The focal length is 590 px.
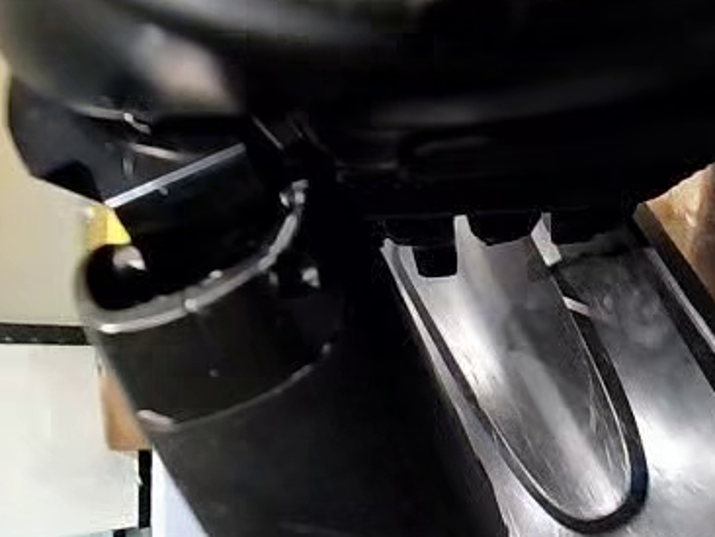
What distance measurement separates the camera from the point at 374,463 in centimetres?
6.9

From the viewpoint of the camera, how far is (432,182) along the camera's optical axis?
68mm

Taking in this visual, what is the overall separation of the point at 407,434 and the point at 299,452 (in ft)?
0.045

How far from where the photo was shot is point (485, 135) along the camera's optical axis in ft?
0.198

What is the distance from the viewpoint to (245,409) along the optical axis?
6.5cm

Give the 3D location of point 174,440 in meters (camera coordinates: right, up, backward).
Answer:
(-0.020, -0.019, -0.067)

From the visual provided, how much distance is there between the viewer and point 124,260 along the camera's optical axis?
0.226 ft

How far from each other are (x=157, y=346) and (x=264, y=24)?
0.105 feet

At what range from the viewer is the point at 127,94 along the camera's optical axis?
0.061 m

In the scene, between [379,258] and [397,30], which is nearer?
[397,30]

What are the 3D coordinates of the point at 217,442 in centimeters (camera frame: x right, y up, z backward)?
(-1.6, -1.9, -6.6)

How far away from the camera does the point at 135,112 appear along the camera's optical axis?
0.063 meters

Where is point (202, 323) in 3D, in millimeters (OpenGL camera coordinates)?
(-15, -6, -62)

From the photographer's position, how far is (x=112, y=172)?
66mm

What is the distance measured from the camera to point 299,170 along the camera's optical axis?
0.212 ft

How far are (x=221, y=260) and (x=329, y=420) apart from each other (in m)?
0.021

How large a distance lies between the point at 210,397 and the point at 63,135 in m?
0.029

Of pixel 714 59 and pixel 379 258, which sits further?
pixel 379 258
